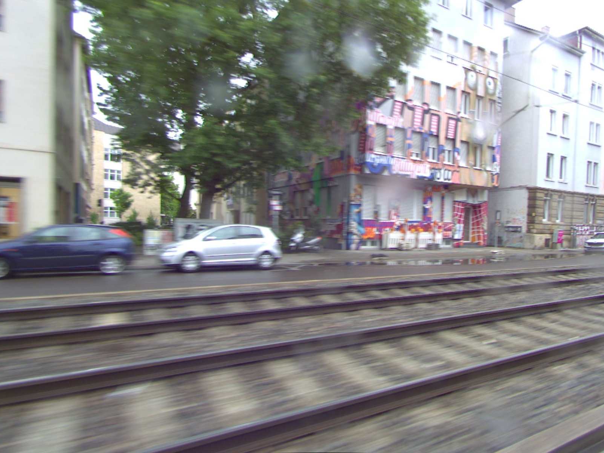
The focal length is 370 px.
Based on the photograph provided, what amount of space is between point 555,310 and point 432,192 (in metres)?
19.6

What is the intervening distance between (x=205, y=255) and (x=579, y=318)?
10106 millimetres

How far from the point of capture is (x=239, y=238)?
12.9 m

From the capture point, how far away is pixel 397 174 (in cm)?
2253

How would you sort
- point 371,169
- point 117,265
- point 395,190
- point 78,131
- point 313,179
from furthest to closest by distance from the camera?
point 78,131, point 313,179, point 395,190, point 371,169, point 117,265

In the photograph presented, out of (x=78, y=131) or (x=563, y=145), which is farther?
(x=78, y=131)

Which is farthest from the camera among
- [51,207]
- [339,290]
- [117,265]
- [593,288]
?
[51,207]

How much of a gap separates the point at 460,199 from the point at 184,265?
21.1 m

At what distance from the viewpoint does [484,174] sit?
1023 inches

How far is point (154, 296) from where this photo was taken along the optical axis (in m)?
7.28

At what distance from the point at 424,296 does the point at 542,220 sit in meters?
26.0

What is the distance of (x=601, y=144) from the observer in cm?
3109

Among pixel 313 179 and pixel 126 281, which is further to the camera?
pixel 313 179

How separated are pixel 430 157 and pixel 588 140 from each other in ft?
56.3

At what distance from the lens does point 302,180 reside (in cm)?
2725

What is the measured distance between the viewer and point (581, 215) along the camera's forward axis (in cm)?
3046

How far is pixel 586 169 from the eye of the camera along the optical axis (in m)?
30.3

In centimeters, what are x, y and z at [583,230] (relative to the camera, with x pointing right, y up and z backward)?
(2406, -30, -3027)

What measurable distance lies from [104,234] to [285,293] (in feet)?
22.6

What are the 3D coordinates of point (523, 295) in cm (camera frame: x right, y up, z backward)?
(482, -145, -778)

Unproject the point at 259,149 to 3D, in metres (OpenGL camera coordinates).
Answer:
(-1.99, 3.55, -18.03)

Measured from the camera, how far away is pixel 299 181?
90.4 feet

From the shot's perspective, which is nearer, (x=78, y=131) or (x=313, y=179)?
(x=313, y=179)
